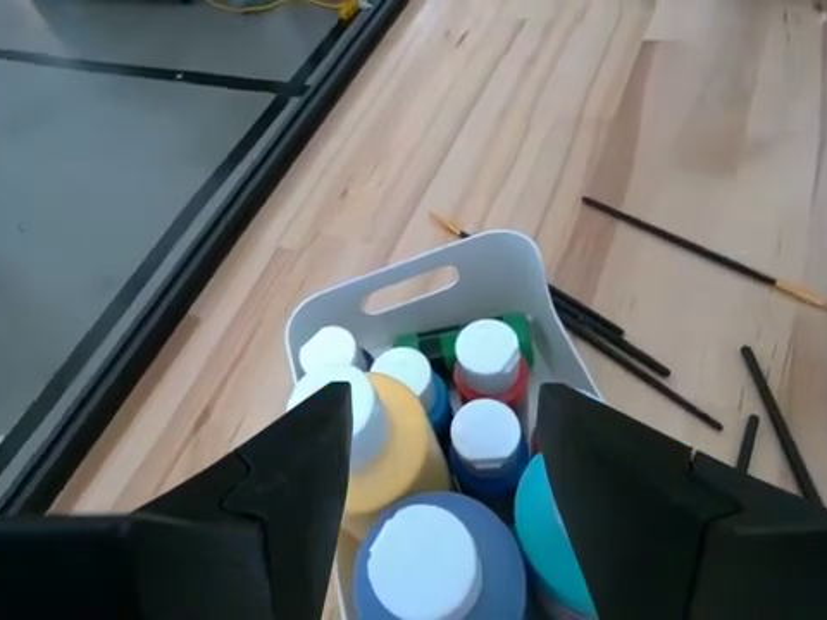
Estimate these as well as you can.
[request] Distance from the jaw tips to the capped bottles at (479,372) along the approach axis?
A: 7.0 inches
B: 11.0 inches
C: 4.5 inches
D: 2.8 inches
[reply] C
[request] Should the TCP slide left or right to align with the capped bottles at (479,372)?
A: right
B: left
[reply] A
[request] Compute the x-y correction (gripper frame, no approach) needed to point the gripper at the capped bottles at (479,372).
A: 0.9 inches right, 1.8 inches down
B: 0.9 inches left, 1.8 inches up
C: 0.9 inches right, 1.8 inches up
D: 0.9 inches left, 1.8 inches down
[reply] A
